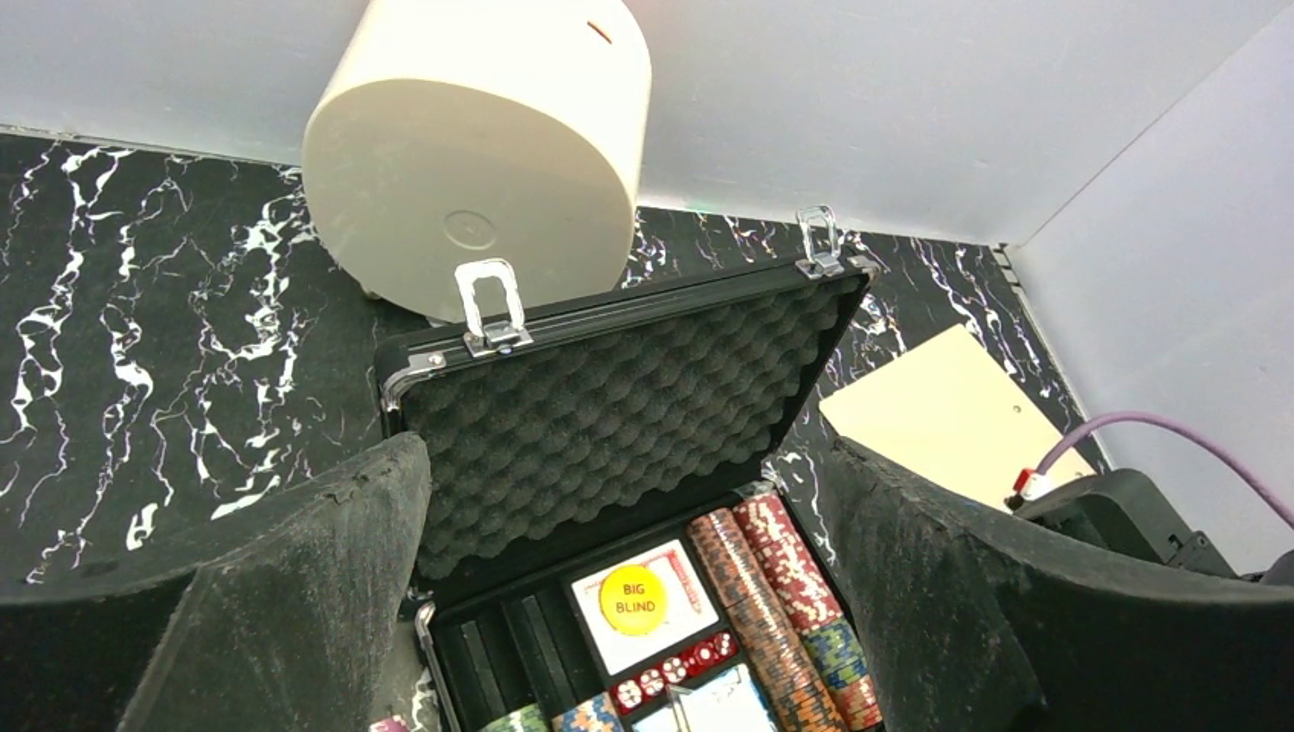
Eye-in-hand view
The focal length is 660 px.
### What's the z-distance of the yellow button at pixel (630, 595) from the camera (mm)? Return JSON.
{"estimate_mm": 464}

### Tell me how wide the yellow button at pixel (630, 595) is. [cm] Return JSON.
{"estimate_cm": 4.7}

